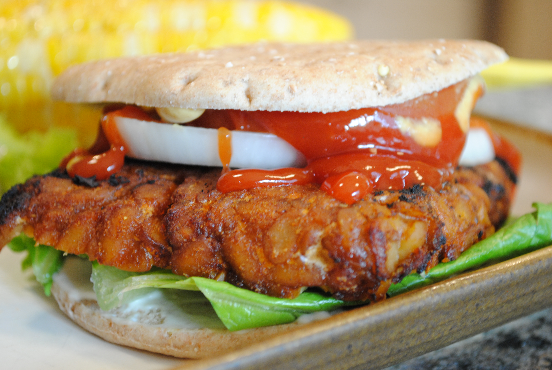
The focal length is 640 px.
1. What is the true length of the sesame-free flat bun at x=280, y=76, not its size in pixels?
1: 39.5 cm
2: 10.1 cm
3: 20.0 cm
2
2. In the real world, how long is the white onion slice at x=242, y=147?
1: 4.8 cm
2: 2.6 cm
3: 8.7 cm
3
